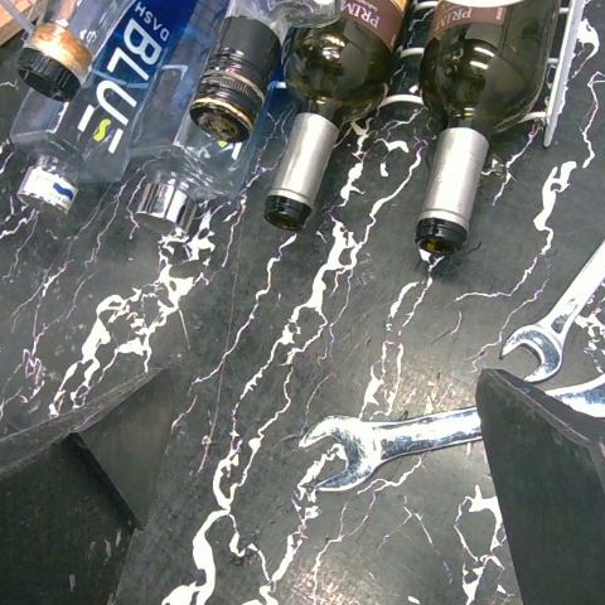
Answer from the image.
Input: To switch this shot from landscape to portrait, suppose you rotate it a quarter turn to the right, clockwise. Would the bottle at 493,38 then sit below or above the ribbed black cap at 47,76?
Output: Below
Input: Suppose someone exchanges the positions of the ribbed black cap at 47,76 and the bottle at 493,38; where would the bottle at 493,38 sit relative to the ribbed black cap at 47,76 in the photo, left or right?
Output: Left
